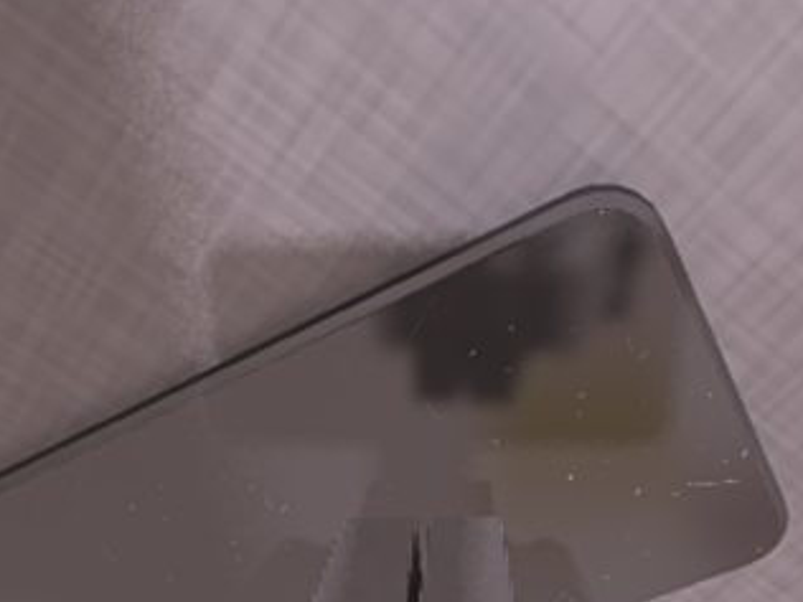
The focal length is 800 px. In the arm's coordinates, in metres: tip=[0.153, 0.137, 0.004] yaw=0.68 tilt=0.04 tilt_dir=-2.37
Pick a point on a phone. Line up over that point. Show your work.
Phone: pixel (369, 415)
Spot straight below the gripper: (447, 448)
Offset right in the image: about -0.013 m
Offset up in the image: about 0.006 m
Image right, in the arm's axes = (cos(yaw), sin(yaw)) = (cos(0.68), sin(0.68)) = (0.778, 0.629)
Image up, in the arm's axes = (-sin(yaw), cos(yaw)) = (-0.629, 0.778)
Move = offset right * image right + offset up * image up = -0.013 * (0.778, 0.629) + 0.006 * (-0.629, 0.778) = (-0.014, -0.004) m
Goal = tip + move = (0.153, 0.137) + (-0.014, -0.004) = (0.139, 0.133) m
Length of the move = sqrt((-0.014)^2 + (-0.004)^2) = 0.015 m
Lined up already (within 0.02 m)? 0.015 < 0.02, so yes
